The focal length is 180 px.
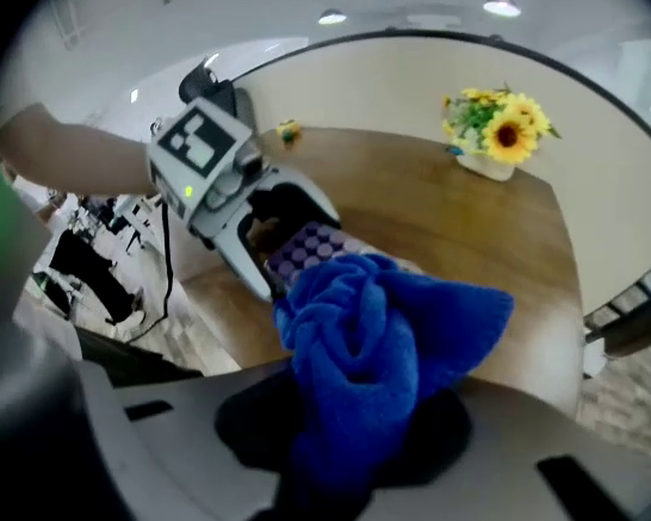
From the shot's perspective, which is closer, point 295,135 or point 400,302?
point 400,302

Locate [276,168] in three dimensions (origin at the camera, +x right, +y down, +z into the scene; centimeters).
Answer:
(-6.0, -10.7, 19.7)

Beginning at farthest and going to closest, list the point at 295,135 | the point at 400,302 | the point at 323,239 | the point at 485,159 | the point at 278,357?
the point at 295,135 → the point at 485,159 → the point at 323,239 → the point at 278,357 → the point at 400,302

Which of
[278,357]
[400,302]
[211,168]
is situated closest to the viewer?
[400,302]

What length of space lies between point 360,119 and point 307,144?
18.8cm

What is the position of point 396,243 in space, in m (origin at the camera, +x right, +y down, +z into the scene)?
(0.088, -0.021, 0.212)

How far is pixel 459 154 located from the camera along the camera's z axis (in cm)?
23.8

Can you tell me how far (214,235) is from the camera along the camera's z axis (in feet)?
0.515

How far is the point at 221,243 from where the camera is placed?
6.34 inches

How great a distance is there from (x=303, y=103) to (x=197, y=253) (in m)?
0.624

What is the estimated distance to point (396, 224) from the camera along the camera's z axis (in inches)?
9.08

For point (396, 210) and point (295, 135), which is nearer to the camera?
point (396, 210)

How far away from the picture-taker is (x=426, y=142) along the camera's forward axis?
1.242 ft

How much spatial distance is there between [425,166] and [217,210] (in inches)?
14.52

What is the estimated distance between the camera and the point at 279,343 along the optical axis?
168 mm

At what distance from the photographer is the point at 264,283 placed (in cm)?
17.0

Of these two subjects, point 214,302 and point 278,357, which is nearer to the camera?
point 278,357

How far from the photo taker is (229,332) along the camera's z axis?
19.0 cm

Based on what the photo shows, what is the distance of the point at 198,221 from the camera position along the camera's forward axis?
0.497ft

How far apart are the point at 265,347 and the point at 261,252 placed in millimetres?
131

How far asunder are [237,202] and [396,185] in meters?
0.250

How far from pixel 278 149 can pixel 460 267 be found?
57.6cm

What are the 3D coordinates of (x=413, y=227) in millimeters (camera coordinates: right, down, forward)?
(117, -46, 222)
